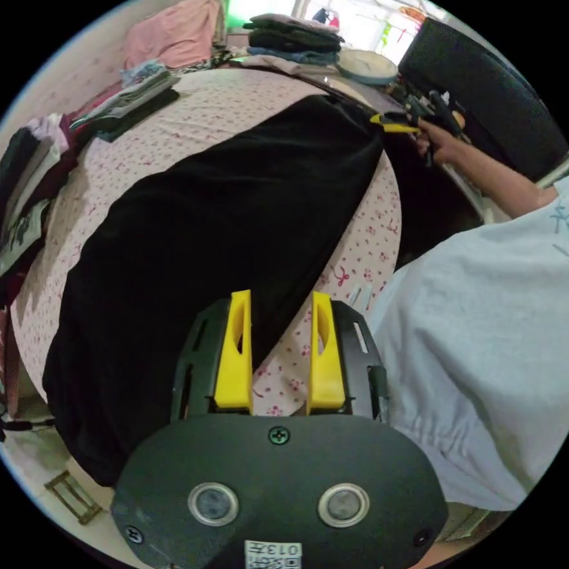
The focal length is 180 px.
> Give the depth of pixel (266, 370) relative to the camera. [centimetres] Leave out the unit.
24.2
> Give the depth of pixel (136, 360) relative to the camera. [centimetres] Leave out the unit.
19.0
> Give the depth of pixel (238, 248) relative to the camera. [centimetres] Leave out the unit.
25.0
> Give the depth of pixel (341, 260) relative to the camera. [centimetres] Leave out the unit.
30.0
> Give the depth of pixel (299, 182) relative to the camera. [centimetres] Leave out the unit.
29.0
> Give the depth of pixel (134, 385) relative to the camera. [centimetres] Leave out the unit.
17.9
